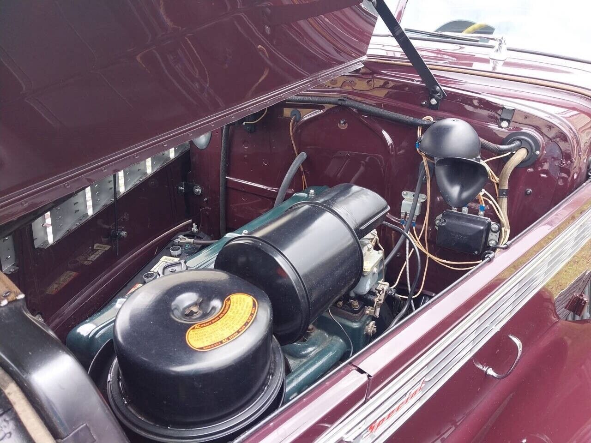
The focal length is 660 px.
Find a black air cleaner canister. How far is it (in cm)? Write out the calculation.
Location: (306, 254)
Opposite edges: (265, 291), (377, 194)
Apparent span = sqrt((377 - 265)**2 + (291 - 194)**2) = 148 px
Physical span ~ 31.0 cm
Depth = focal length * physical span / apparent span = 660 * 31.0 / 148 = 138.2 cm
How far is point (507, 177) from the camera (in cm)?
172.6
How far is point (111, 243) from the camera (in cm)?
192.1
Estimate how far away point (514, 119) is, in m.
1.734
